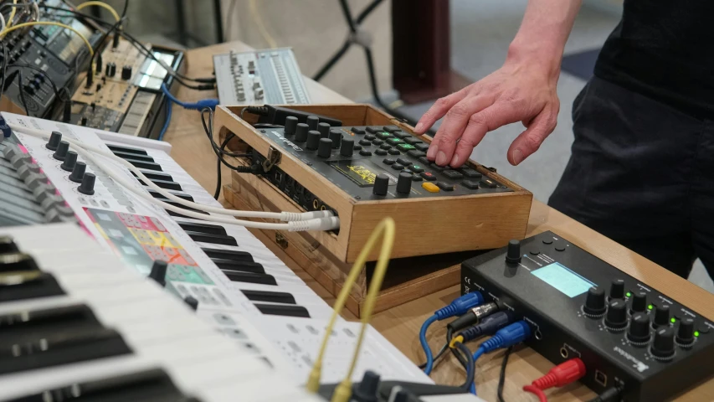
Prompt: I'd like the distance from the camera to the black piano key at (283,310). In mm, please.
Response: About 1097 mm

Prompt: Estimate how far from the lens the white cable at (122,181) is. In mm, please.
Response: About 1217 mm

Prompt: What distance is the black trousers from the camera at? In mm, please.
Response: About 1560 mm

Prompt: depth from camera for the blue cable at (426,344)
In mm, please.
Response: About 1158 mm

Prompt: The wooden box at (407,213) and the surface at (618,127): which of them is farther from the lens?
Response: The surface at (618,127)

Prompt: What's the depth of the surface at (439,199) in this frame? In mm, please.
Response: About 1210 mm

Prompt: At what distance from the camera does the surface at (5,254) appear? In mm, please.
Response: About 936 mm

